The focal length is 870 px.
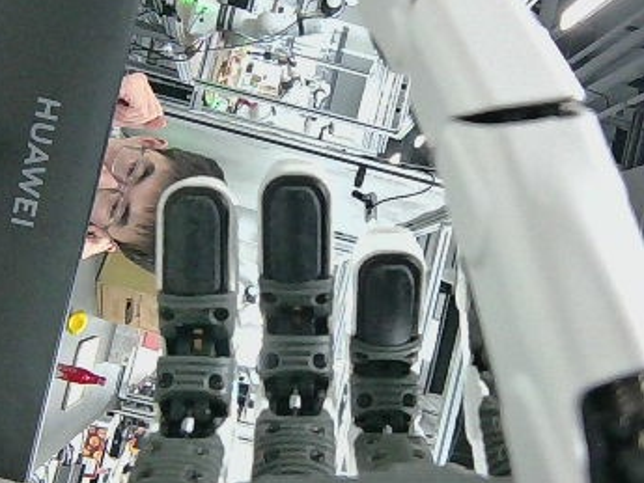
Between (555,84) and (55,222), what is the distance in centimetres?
64.3

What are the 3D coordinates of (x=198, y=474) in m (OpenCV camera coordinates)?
(-0.025, 0.047, 0.173)

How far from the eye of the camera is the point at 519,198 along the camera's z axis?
9.3 centimetres

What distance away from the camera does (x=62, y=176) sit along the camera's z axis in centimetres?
70.0

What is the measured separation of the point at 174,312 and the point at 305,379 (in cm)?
3.5

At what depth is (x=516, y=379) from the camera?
0.288 feet

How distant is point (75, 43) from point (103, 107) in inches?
2.18

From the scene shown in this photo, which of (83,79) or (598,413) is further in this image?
(83,79)

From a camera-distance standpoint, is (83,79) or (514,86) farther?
(83,79)

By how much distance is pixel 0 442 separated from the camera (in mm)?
694

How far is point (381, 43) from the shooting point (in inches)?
5.66

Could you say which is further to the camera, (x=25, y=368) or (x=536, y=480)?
(x=25, y=368)

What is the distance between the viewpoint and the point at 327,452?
0.190 meters

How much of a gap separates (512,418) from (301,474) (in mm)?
99

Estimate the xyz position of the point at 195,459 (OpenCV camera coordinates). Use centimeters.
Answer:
(-2.6, 4.5, 17.7)

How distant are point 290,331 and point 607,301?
0.435 feet

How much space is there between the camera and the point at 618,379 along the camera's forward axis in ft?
0.269

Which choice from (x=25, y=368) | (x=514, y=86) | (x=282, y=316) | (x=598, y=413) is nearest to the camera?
(x=598, y=413)

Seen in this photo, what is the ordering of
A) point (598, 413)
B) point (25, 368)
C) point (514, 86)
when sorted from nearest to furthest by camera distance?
point (598, 413), point (514, 86), point (25, 368)

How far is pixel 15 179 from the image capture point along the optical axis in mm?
699

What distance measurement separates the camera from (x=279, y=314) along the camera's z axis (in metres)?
0.211

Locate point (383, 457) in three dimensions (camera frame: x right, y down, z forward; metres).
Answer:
(0.014, 0.048, 0.192)
